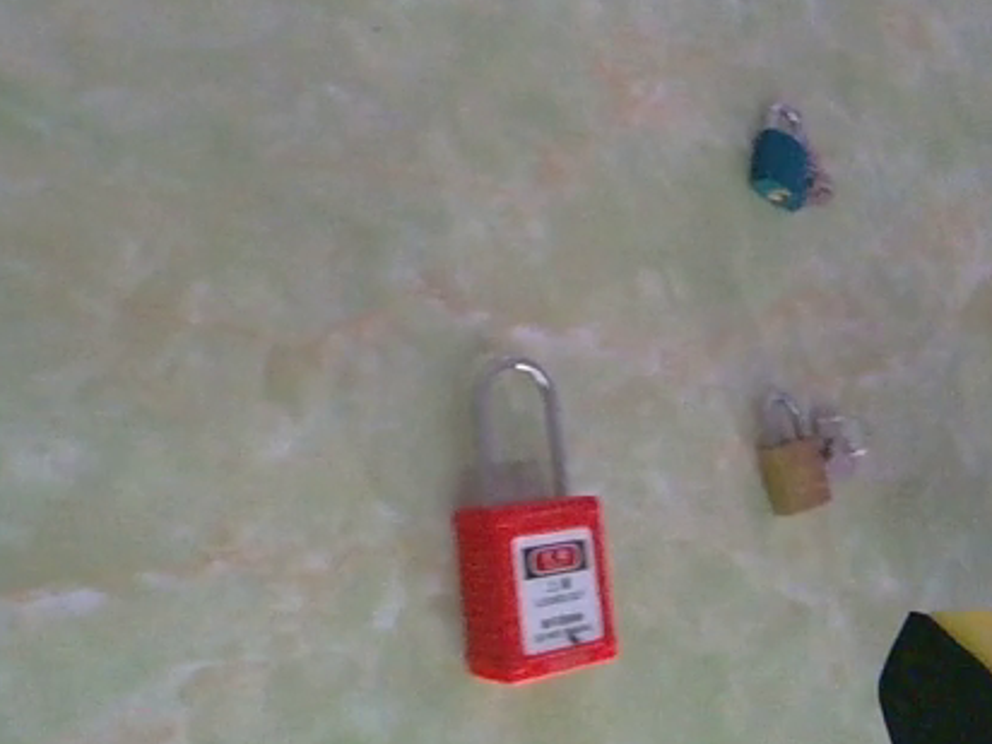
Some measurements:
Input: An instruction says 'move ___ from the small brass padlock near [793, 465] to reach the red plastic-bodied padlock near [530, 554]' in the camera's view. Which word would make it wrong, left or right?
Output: right
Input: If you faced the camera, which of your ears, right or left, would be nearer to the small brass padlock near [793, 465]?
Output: left
